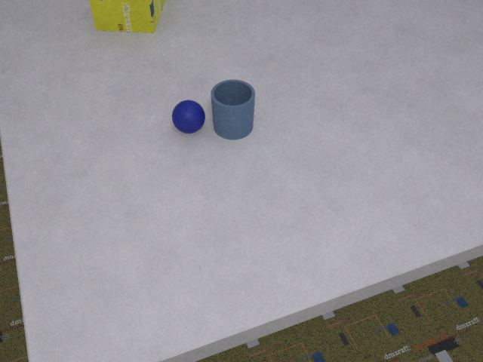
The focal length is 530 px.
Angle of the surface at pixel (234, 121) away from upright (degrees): 1
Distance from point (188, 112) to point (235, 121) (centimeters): 6
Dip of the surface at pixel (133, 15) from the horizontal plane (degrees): 90
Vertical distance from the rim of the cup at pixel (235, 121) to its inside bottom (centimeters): 5
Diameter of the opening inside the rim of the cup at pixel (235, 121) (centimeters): 4
